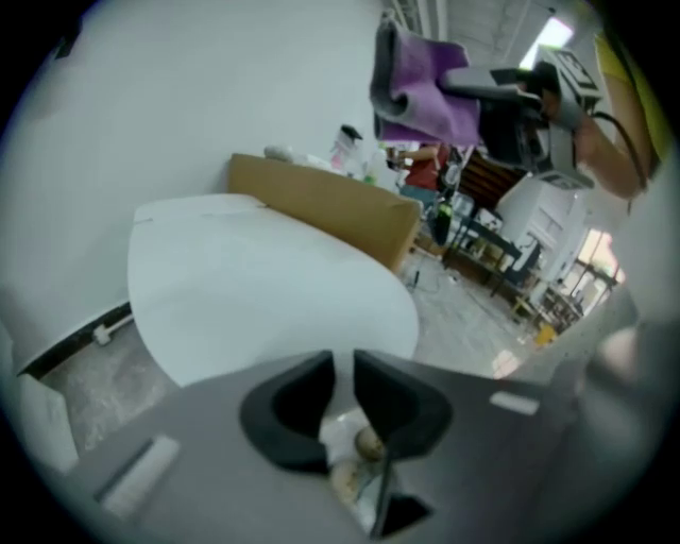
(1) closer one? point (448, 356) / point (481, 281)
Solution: point (448, 356)
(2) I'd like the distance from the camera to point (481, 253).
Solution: approx. 217 centimeters
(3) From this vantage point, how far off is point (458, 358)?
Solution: approx. 82 centimeters
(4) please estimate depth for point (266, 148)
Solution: approx. 55 centimeters
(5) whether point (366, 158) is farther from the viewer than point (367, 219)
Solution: yes
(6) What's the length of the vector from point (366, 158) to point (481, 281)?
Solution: approx. 276 centimeters
